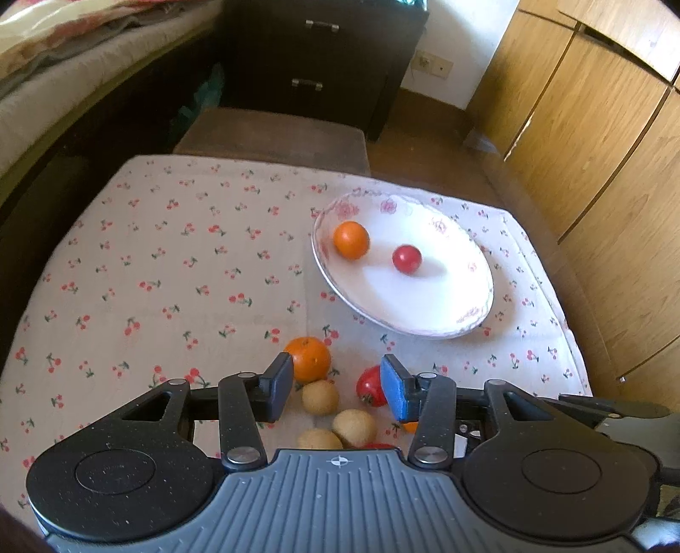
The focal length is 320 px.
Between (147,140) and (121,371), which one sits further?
(147,140)

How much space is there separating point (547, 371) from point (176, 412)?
13.85 inches

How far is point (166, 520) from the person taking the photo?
0.125 feet

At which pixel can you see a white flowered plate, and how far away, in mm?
(429, 315), 287 mm

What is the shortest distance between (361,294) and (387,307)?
2.7 cm

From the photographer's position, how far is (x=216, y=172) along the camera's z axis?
1.150 ft

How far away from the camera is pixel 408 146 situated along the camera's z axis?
106.6 cm

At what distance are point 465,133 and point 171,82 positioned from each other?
1.232 m

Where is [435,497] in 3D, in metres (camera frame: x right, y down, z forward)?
(0.018, 0.039, 0.048)

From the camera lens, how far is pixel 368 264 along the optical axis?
0.310 meters

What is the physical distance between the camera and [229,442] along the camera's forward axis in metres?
0.065

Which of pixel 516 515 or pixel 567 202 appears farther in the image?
pixel 567 202

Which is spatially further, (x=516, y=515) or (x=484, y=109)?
(x=484, y=109)

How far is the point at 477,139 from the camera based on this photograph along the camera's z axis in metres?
1.162

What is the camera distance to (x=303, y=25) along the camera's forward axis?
658 mm

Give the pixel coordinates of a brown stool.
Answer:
[272, 136]

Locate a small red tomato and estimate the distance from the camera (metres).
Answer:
(406, 258), 0.302 metres

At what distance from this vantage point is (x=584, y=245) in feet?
2.147

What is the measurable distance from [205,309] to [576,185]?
93.4cm

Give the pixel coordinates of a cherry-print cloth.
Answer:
[170,264]

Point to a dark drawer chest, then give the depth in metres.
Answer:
[318,64], 0.765 metres

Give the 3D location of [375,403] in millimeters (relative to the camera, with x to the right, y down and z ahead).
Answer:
(26, 82, 217)
